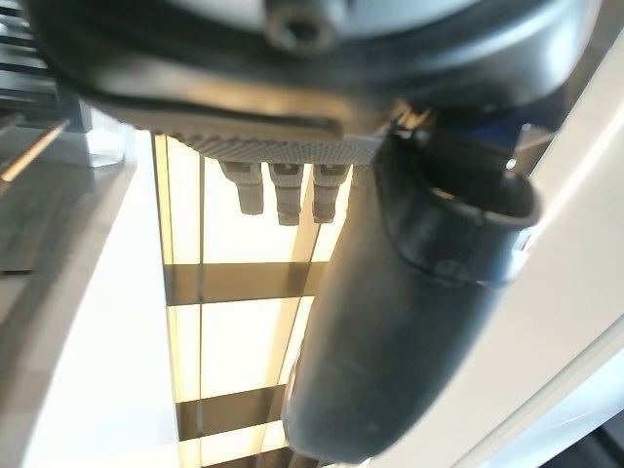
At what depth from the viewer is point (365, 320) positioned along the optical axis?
0.204ft

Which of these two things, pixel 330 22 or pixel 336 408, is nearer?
pixel 330 22

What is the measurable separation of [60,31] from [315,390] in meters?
0.085

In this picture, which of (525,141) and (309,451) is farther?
(309,451)

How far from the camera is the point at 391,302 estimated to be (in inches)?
2.27

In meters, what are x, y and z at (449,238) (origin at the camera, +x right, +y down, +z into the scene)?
(0.021, -0.002, 0.049)

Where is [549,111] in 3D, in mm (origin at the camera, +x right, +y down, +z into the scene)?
(42, -25, 55)

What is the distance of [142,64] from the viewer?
0.162 ft

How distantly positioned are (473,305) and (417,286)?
0.011m

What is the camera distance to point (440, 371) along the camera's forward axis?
0.065 m

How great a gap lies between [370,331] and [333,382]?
0.067ft

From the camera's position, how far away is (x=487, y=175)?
0.175ft

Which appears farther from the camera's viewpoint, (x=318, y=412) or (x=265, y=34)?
(x=318, y=412)

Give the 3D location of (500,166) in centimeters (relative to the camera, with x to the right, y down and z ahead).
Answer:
(3.1, -1.5, 5.3)

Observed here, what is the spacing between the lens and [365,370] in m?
0.068

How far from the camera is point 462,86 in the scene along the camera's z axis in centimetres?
4.8

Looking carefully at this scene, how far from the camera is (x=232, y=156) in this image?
0.086m

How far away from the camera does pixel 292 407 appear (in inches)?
3.32

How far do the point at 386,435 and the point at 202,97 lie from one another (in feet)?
0.280
